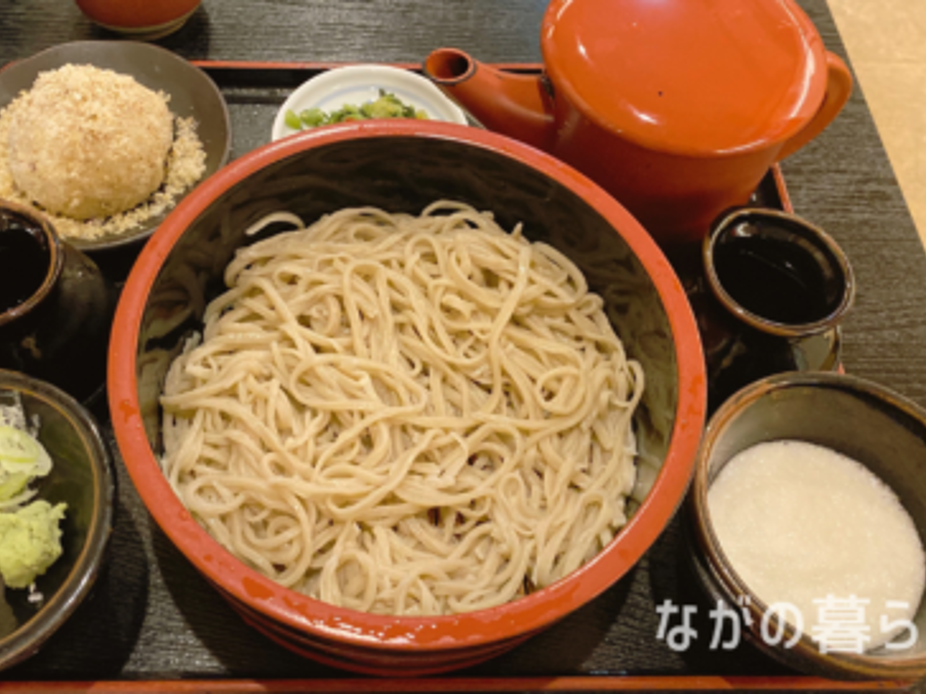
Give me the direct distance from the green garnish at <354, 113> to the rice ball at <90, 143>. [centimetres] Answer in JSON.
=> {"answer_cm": 11.9}
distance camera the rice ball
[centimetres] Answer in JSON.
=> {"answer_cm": 38.4}
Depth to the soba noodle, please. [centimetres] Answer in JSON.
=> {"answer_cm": 32.0}
